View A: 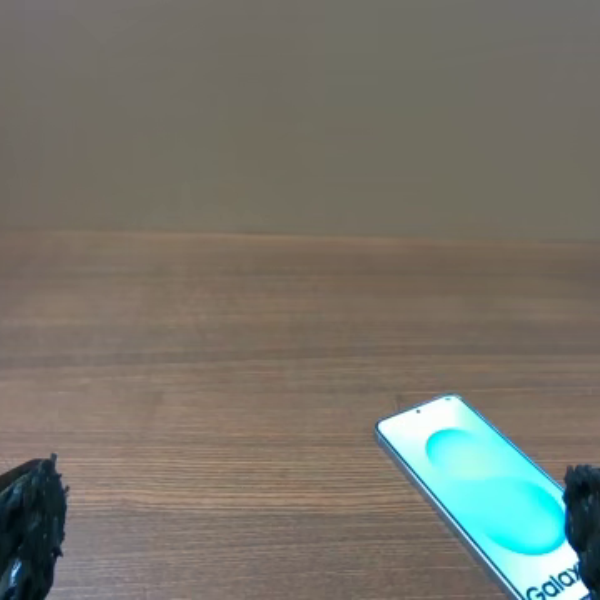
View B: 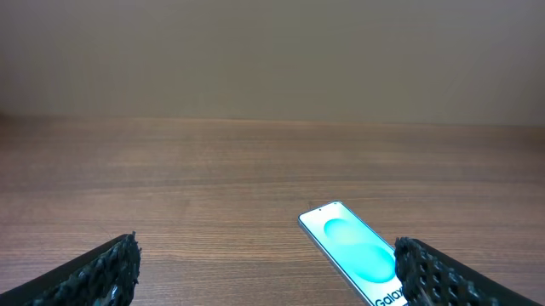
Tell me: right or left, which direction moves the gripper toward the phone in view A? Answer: right
